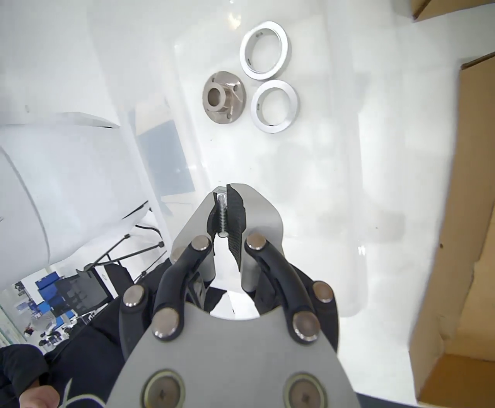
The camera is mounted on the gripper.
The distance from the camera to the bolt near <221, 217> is 12 centimetres.
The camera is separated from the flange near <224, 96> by 19 centimetres.
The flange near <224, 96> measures 5 centimetres across.
